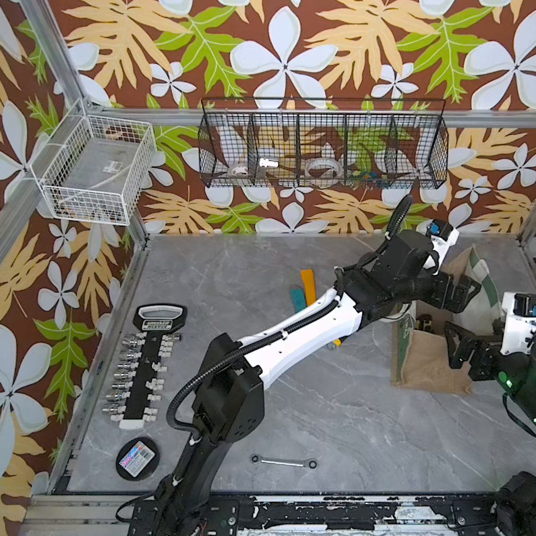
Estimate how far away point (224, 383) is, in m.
0.545
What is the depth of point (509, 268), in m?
1.154
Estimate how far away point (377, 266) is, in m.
0.636
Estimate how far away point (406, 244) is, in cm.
59.7
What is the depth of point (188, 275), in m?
1.129
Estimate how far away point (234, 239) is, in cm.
122.6
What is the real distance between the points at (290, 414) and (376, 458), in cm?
20.4
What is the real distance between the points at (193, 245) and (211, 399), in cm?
75.5
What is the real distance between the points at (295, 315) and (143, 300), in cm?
68.5
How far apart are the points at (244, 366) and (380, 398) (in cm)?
48.2
